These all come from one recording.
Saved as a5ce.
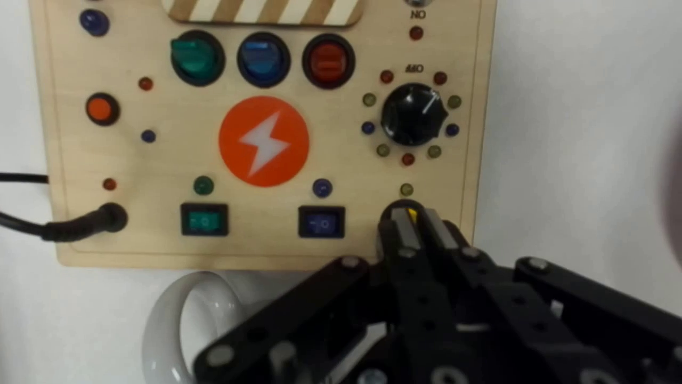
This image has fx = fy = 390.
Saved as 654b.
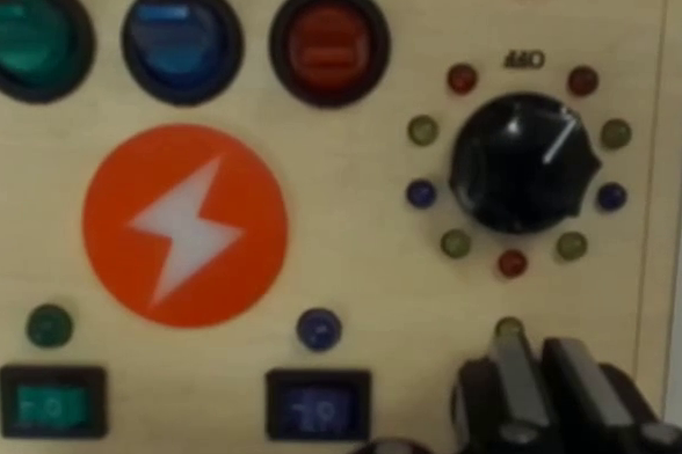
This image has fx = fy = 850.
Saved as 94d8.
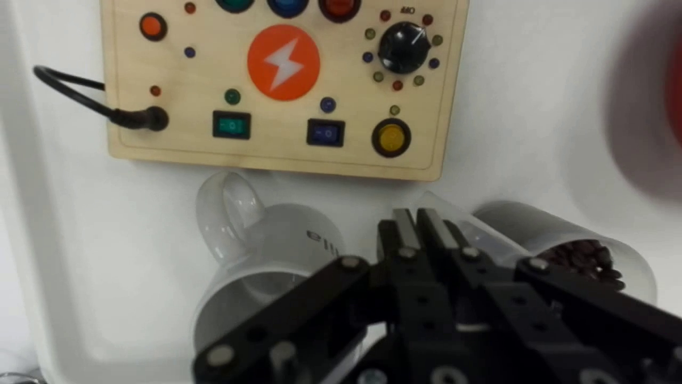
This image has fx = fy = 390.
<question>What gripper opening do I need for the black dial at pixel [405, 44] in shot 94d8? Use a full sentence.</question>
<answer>A grasp on the black dial at pixel [405, 44] in shot 94d8 requires a jaw opening of about 25 millimeters.</answer>
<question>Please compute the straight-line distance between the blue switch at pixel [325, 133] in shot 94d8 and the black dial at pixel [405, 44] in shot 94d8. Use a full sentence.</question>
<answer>The real-world distance between the blue switch at pixel [325, 133] in shot 94d8 and the black dial at pixel [405, 44] in shot 94d8 is approximately 64 millimeters.</answer>
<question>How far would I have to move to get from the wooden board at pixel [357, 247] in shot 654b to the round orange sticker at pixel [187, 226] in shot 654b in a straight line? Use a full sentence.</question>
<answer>A straight line from the wooden board at pixel [357, 247] in shot 654b to the round orange sticker at pixel [187, 226] in shot 654b would be 33 millimeters long.</answer>
